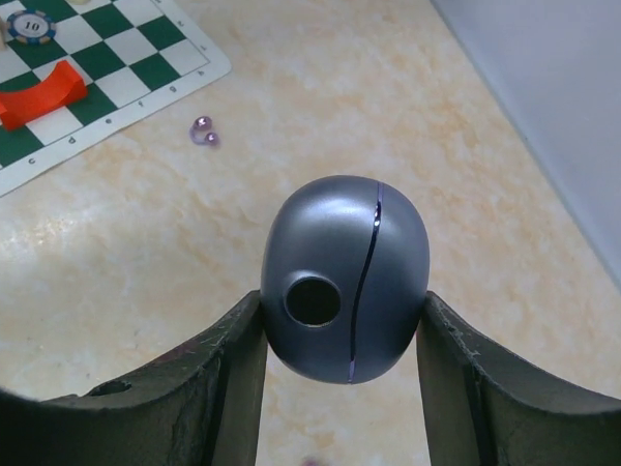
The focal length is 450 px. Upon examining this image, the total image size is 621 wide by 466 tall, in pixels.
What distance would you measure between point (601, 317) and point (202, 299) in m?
0.472

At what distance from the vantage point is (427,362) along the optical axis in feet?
0.375

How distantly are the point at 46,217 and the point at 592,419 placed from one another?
1.455ft

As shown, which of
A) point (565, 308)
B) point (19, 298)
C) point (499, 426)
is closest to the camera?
point (499, 426)

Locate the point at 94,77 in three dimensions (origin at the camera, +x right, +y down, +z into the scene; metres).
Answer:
(-0.210, -0.153, 0.463)

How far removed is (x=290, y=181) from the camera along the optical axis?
47.7 centimetres

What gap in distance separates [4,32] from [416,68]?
451 mm

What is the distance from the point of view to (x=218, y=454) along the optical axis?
0.081 meters

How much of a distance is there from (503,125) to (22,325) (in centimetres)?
58.2

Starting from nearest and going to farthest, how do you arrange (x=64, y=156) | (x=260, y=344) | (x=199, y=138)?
(x=260, y=344), (x=64, y=156), (x=199, y=138)

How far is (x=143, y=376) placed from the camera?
0.083 m

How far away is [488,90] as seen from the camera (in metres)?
0.611

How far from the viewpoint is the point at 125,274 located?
0.403 metres

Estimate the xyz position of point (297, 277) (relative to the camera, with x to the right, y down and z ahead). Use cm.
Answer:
(-0.3, 1.1, 11.7)

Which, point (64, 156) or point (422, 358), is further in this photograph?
point (64, 156)

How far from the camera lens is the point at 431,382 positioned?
0.361ft

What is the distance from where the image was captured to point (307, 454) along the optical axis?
38.3 cm

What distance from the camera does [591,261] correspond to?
1.792 ft

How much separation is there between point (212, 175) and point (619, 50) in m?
0.472

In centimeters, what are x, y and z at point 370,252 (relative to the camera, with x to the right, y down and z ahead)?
(1.5, 0.5, 11.4)

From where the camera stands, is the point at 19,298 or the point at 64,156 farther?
the point at 64,156

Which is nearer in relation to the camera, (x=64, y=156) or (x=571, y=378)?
(x=64, y=156)

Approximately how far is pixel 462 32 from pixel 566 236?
338 millimetres
